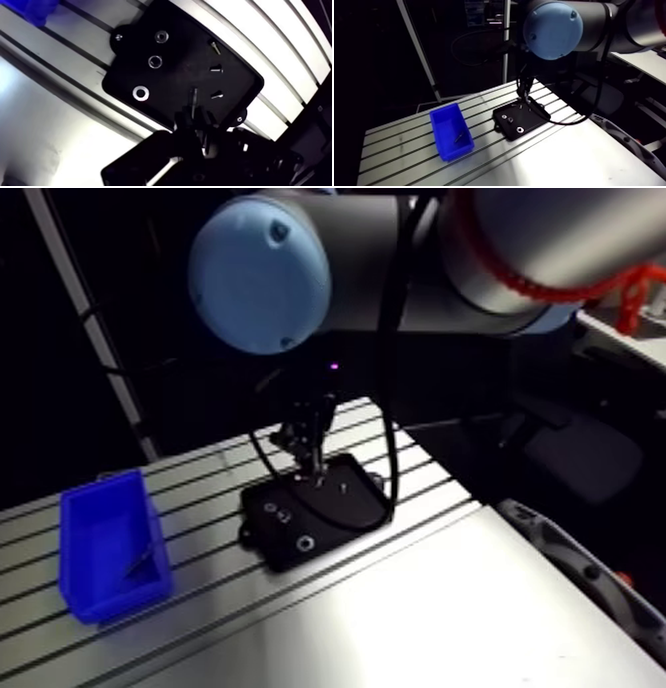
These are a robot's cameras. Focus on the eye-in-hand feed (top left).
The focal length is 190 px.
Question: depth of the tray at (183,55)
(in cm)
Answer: Looks like 25.2 cm.

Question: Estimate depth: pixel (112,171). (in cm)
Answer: It's roughly 9.2 cm from the lens.

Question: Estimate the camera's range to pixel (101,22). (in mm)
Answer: It's about 242 mm away.

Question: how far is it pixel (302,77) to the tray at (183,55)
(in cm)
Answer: Around 22.6 cm, point to point.

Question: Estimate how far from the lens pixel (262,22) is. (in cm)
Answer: The camera is 23.4 cm from pixel (262,22).

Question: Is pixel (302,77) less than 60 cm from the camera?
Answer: yes

